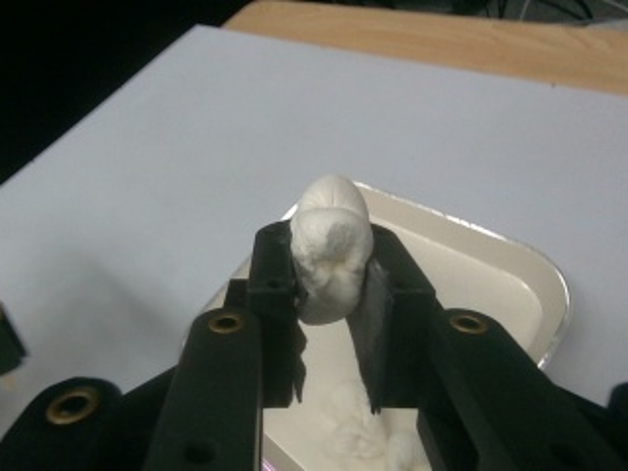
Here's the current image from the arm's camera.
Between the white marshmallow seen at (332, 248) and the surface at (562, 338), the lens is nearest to the white marshmallow seen at (332, 248).
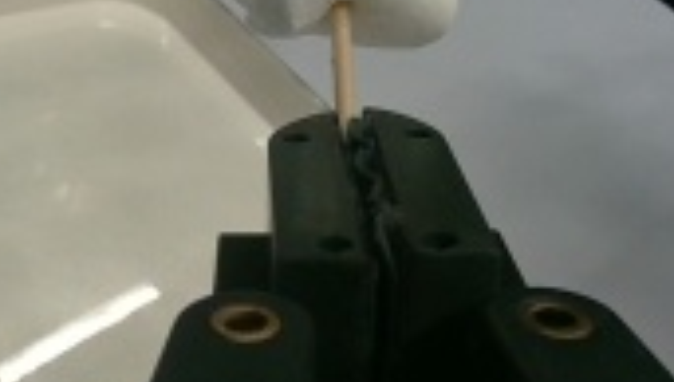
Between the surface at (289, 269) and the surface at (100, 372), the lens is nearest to the surface at (289, 269).
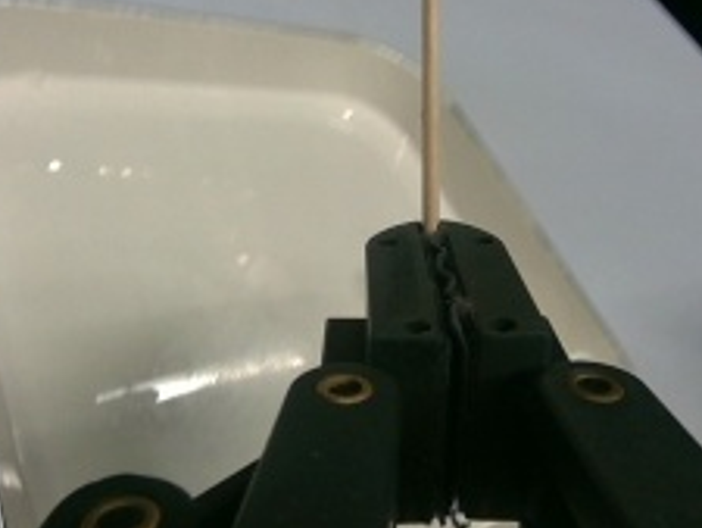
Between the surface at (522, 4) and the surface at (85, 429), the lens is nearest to the surface at (85, 429).
